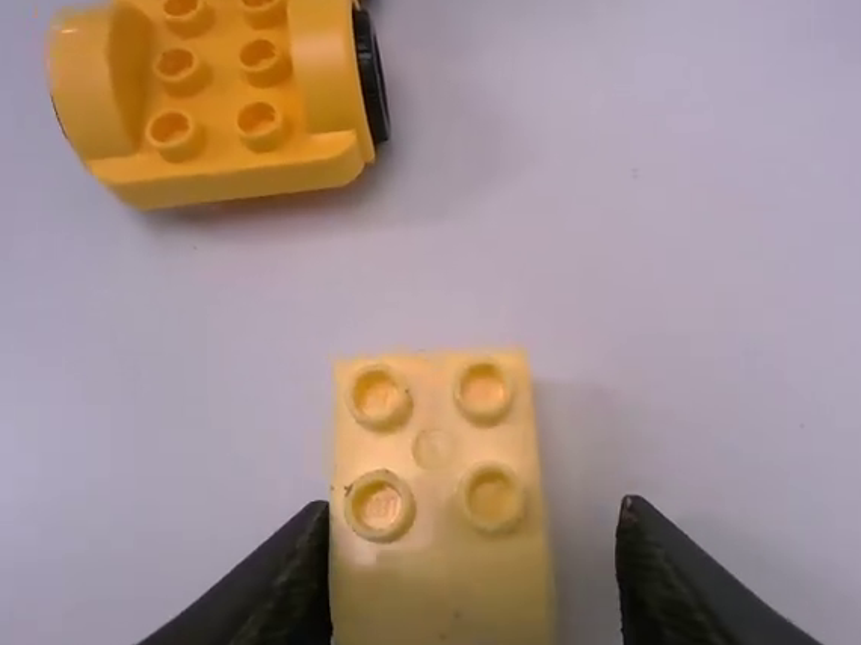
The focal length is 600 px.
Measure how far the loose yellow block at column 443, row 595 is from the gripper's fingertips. It's 0.7 inches.
